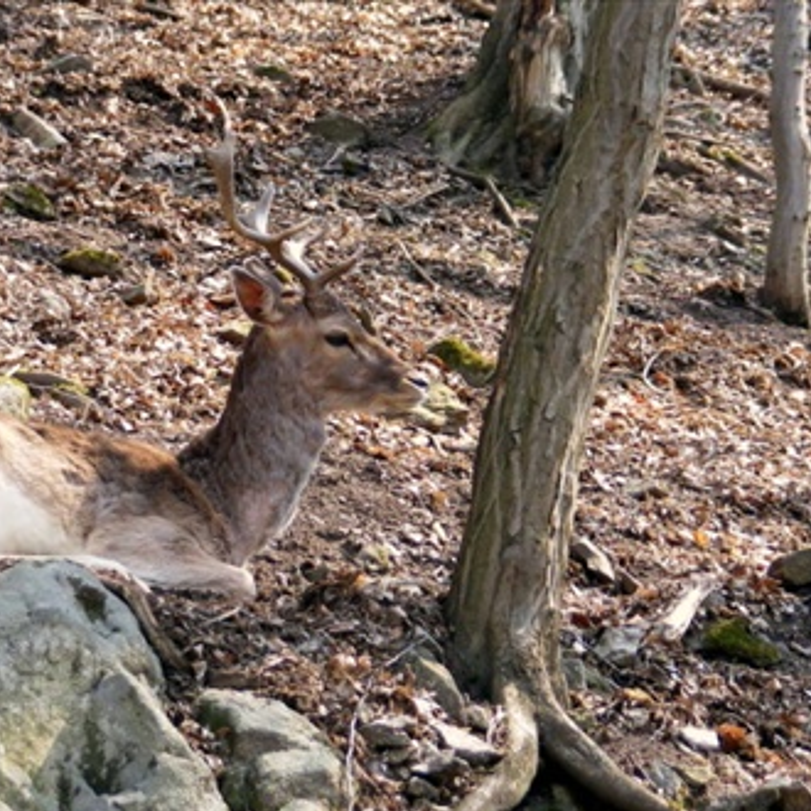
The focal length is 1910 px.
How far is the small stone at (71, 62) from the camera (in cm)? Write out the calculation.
Edge pixels: (43, 66), (93, 62)
Actual size ≈ 40.9 cm
Apparent size = sqrt((93 - 43)^2 + (66 - 62)^2) = 50 px
Distance from the camera = focal length * actual size / apparent size = 1910 * 40.9 / 50 = 1562.4 cm
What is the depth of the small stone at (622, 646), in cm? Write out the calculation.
Edge pixels: (595, 645), (644, 645)
Actual size ≈ 20.2 cm
Apparent size = 644 - 595 = 49 px
Distance from the camera = focal length * actual size / apparent size = 1910 * 20.2 / 49 = 787.4 cm
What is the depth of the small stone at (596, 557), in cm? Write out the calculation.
Edge pixels: (571, 539), (616, 583)
Actual size ≈ 29.2 cm
Apparent size = sqrt((616 - 571)^2 + (583 - 539)^2) = 63 px
Distance from the camera = focal length * actual size / apparent size = 1910 * 29.2 / 63 = 885.3 cm
